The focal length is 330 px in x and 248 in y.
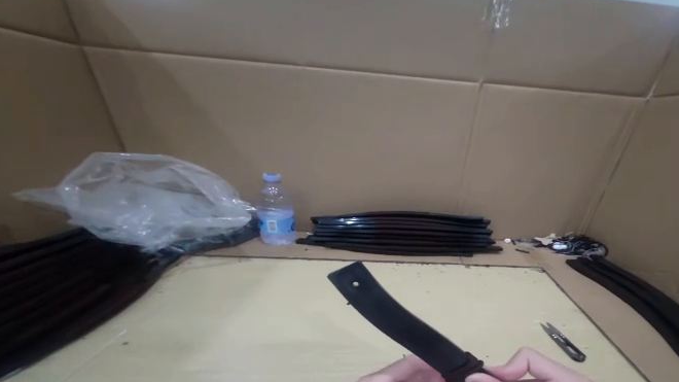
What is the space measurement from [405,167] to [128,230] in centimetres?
53.1

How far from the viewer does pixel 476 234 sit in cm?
71.7

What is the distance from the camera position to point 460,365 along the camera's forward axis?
0.580 ft

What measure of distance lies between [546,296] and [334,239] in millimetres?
467

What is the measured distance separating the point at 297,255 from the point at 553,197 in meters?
0.632

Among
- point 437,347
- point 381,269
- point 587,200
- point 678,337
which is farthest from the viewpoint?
point 587,200

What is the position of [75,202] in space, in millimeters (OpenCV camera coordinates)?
(-363, 34, 577)

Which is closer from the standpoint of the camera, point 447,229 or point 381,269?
point 381,269

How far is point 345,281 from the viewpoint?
0.687ft

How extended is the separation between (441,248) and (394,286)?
0.207m

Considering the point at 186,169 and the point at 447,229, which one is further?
the point at 447,229

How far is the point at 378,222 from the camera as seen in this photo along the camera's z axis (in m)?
0.748

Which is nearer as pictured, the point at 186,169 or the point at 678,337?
the point at 678,337

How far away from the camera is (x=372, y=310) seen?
200 mm

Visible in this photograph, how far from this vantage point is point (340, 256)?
2.254 ft

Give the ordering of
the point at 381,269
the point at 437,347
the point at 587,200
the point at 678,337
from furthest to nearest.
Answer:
the point at 587,200 > the point at 381,269 > the point at 678,337 > the point at 437,347

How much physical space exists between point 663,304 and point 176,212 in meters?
0.917

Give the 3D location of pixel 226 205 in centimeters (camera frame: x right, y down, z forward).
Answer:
(-19.5, 4.0, 65.6)

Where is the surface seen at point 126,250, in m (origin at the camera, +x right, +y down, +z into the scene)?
(-0.360, 0.145, 0.653)

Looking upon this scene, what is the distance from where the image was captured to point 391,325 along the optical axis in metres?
0.195

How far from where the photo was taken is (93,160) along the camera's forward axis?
1.993 feet

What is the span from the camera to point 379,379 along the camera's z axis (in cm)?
20.0

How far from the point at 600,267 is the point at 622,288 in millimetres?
110
